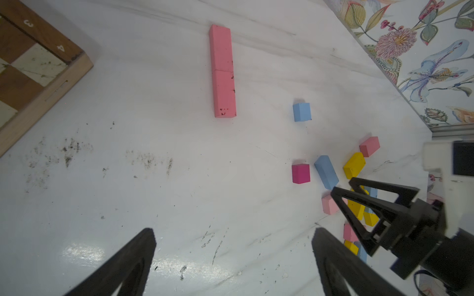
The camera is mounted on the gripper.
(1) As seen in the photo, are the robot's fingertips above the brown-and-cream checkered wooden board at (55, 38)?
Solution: no
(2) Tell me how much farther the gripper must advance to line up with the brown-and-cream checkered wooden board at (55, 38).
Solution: ~10.8 cm
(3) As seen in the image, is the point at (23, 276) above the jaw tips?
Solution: no
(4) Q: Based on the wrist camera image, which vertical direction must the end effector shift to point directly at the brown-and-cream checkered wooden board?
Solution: up
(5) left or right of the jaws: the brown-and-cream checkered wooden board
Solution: left
